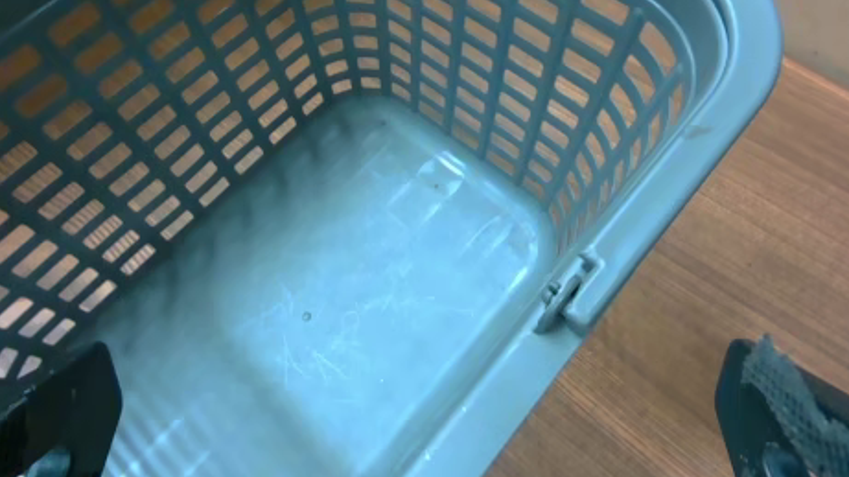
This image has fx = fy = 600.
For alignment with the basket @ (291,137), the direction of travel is left.
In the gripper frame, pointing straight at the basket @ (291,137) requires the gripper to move down.
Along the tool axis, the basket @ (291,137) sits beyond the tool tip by 0.382 m.
